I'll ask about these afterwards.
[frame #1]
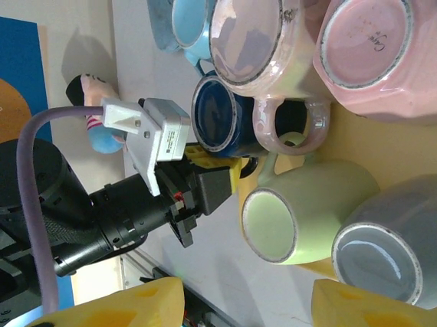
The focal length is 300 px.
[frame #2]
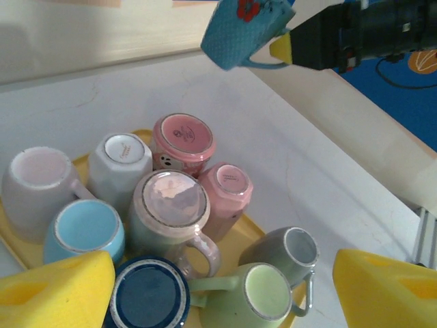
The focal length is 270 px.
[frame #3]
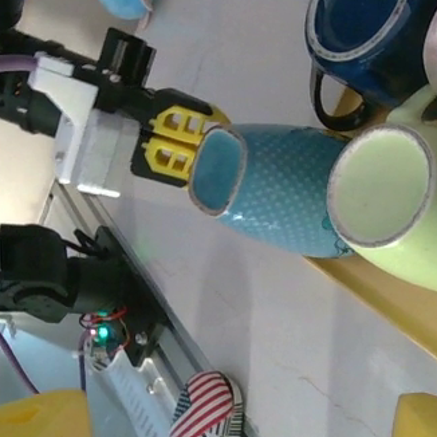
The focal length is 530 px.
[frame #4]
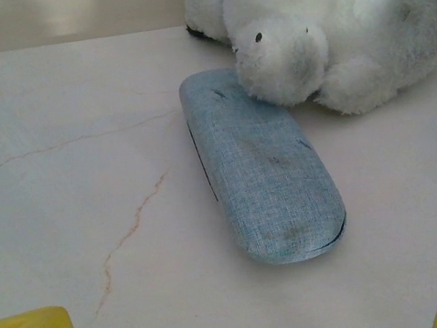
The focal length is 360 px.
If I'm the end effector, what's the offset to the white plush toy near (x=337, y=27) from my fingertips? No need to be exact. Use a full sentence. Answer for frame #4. The gripper-frame move from the fingertips to the white plush toy near (x=337, y=27) is 5 centimetres to the right, 7 centimetres up and 16 centimetres forward.
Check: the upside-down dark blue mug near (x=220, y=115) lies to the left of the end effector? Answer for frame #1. Yes.
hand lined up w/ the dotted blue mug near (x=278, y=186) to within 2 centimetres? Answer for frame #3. No.
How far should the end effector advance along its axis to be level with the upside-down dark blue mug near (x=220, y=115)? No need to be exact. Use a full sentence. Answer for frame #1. For the fingertips to be even with the upside-down dark blue mug near (x=220, y=115), the arm must advance 21 centimetres.
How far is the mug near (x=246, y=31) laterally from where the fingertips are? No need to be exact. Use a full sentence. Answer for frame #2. Seen from the wrist camera, the mug near (x=246, y=31) is offset from the fingertips by 3 centimetres to the right.
